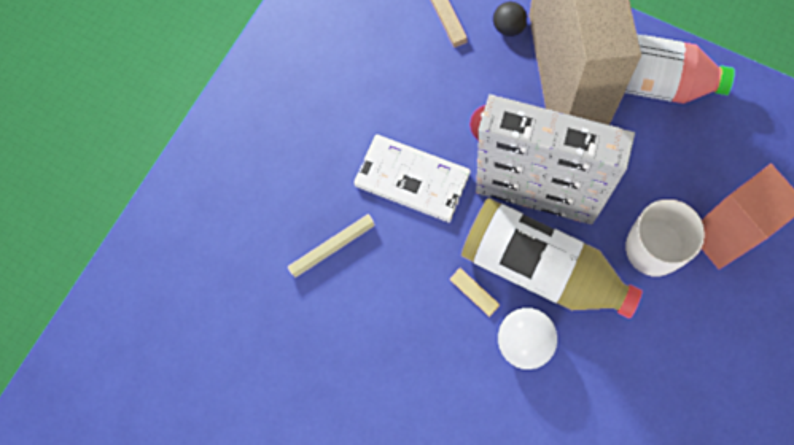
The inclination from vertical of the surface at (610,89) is 0°.
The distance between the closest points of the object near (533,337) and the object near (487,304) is 2.0cm.
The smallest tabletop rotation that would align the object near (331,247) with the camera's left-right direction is 33°.
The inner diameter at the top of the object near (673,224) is 6.1cm.
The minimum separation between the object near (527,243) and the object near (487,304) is 1.5cm.
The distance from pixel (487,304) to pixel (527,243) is 8.5cm.
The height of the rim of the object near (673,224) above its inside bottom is 6.8cm.
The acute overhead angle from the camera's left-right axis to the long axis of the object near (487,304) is 44°.
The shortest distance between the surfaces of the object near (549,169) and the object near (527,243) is 1.2cm.
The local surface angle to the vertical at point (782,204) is 90°.
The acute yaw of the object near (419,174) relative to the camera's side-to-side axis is 23°.
